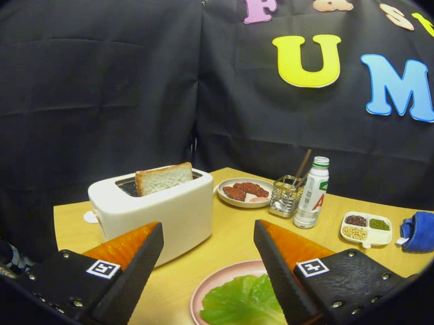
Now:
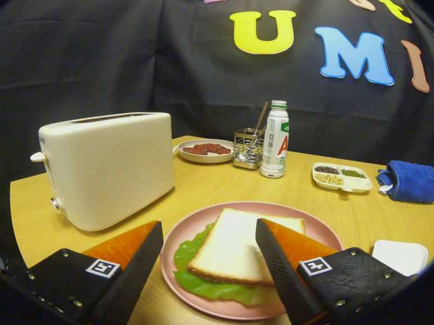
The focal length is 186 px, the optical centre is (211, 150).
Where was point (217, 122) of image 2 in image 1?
[259, 156]
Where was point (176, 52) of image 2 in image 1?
[219, 78]
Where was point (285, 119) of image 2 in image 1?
[325, 178]
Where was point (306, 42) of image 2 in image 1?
[352, 72]
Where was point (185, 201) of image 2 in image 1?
[218, 253]
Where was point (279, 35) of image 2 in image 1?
[324, 66]
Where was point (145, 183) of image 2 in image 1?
[184, 240]
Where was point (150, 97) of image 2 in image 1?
[193, 124]
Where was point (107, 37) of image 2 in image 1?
[147, 61]
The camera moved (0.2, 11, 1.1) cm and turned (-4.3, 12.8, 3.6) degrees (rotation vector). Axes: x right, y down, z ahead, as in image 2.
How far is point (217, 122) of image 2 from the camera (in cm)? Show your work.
Match in image 1: (259, 156)
Lens distortion: too large to triangulate
Estimated depth ≈ 85.4 cm
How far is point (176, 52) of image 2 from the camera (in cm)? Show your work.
Match in image 1: (219, 78)
Lens distortion: too large to triangulate
Estimated depth ≈ 87.0 cm
